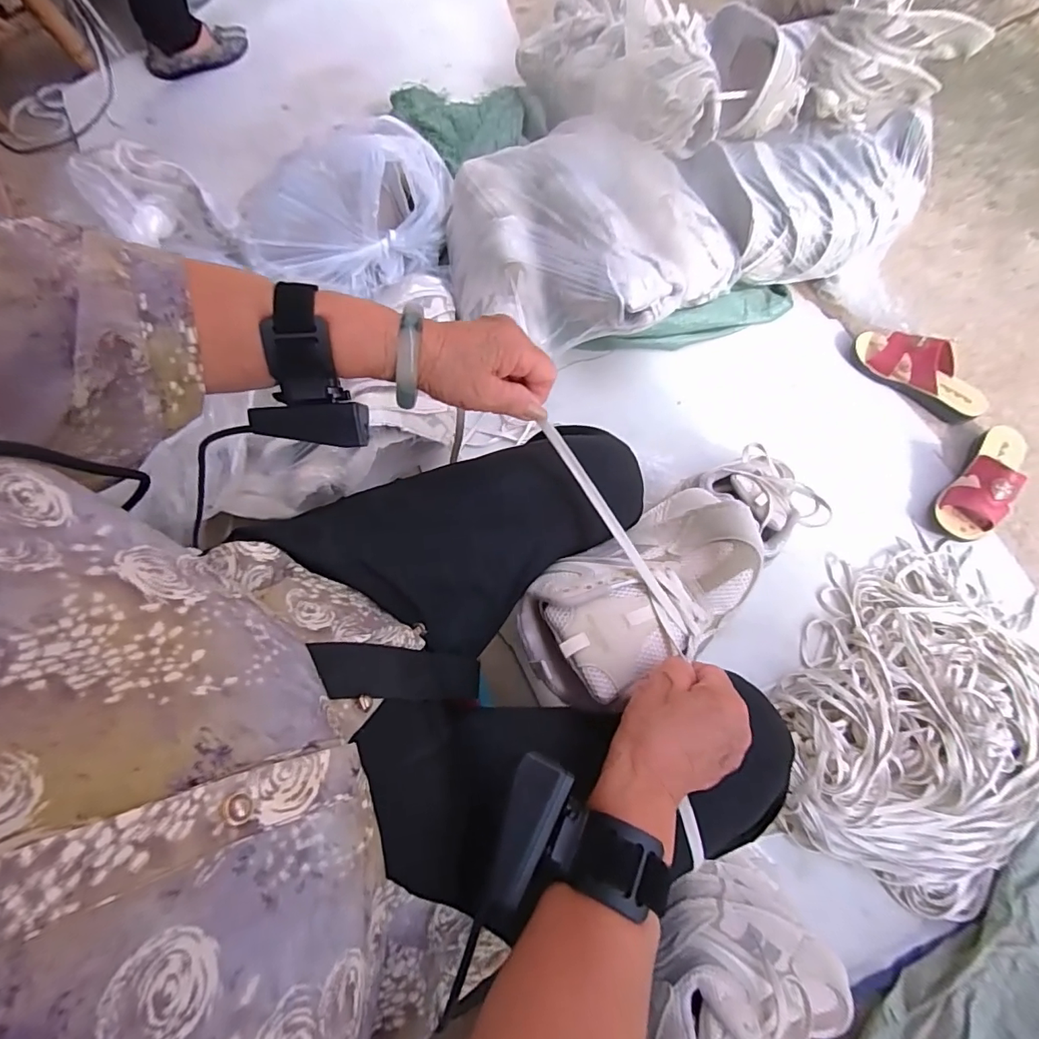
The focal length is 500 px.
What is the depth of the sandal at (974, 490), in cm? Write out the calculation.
Endpoints: (1022, 435), (948, 536)
True size ≈ 20.0 cm
Size in the image = √((1022 - 948)² + (536 - 435)²) = 125 px
Depth = focal length · true size / size in the image = 500 · 20.0 / 125 = 80.0 cm
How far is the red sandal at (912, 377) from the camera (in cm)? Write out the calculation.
Endpoints: (858, 334), (987, 410)
True size ≈ 25.6 cm
Size in the image = √((987 - 858)² + (410 - 334)²) = 150 px
Depth = focal length · true size / size in the image = 500 · 25.6 / 150 = 85.3 cm
